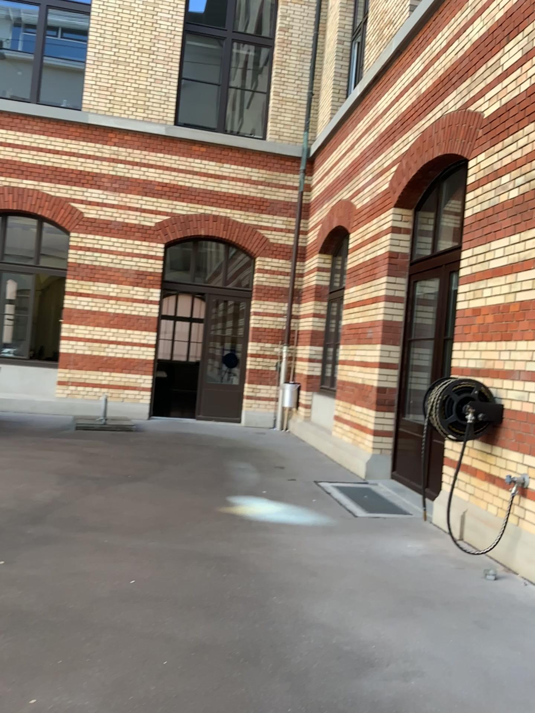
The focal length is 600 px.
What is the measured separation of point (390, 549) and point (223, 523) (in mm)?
1273

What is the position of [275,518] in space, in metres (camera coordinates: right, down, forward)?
(0.06, 1.34, 4.87)

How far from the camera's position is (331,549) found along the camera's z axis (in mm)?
4184

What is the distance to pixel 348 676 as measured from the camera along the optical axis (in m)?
2.55

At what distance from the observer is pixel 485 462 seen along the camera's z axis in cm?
453

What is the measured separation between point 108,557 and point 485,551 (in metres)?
2.58

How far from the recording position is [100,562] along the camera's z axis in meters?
3.64

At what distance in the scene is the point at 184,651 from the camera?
8.69 ft

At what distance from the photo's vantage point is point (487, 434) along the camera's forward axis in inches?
178

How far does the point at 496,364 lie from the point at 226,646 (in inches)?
114

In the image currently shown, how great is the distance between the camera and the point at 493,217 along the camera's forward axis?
463 centimetres

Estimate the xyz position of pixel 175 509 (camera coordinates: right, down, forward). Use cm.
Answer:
(-76, 127, 486)

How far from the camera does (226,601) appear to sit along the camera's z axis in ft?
10.5

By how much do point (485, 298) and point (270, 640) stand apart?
10.1 feet

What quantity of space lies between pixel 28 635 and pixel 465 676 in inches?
77.1

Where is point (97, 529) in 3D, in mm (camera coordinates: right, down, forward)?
(-1217, 1244, 4246)

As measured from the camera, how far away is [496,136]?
4730mm
